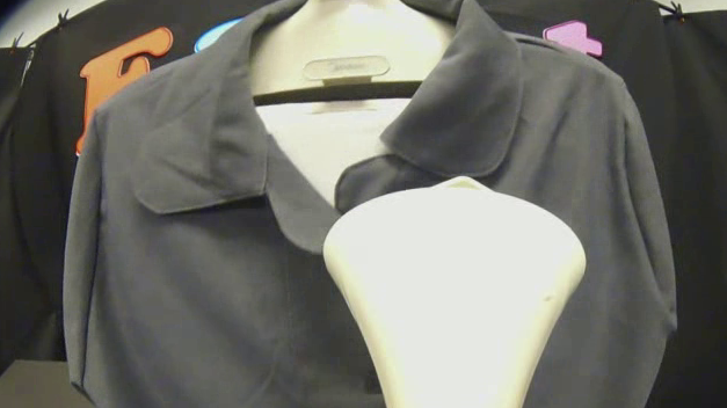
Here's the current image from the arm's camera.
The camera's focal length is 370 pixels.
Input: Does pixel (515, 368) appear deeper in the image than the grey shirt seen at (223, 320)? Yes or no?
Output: no
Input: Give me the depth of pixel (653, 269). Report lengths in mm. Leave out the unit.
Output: 212
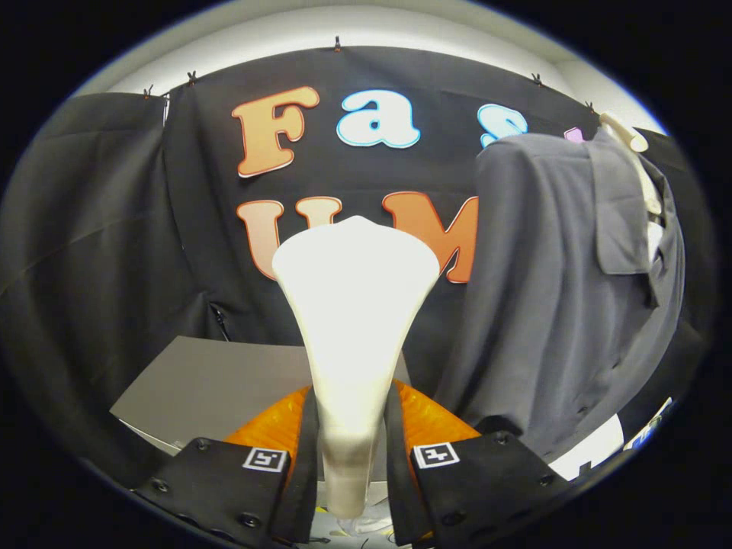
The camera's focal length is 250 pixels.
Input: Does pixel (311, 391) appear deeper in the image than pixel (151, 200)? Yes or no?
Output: no
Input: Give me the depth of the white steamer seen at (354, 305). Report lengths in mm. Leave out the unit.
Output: 123
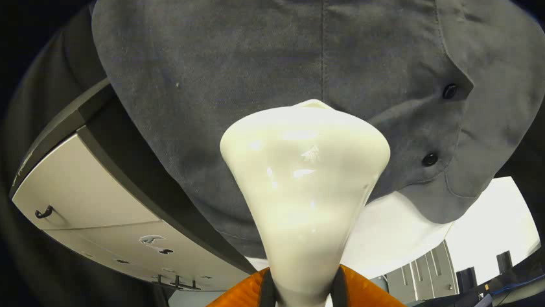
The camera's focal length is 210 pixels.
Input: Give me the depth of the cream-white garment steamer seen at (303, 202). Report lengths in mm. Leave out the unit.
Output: 115
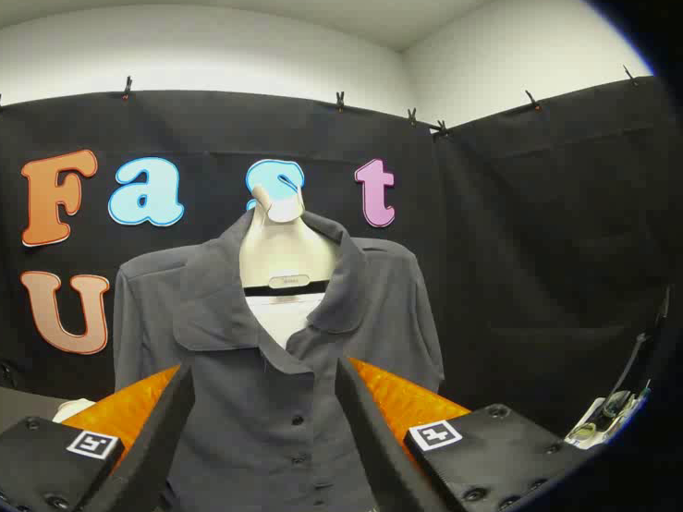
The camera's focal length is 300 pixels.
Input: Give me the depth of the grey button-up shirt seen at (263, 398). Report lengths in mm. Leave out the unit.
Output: 307
